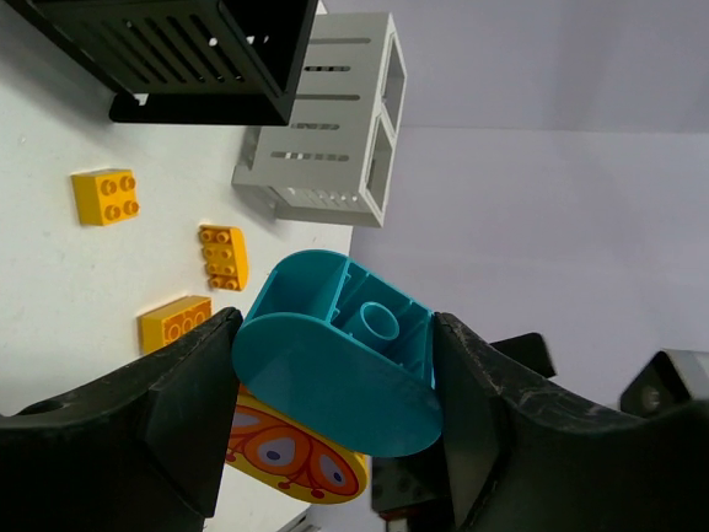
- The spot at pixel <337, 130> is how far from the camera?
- It's 45.3 centimetres away.
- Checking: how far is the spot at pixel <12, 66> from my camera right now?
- Roughly 25.6 centimetres.
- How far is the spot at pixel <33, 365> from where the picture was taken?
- 28.4 centimetres or so.
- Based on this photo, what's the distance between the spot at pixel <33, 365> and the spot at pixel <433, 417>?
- It comes to 26.2 centimetres.
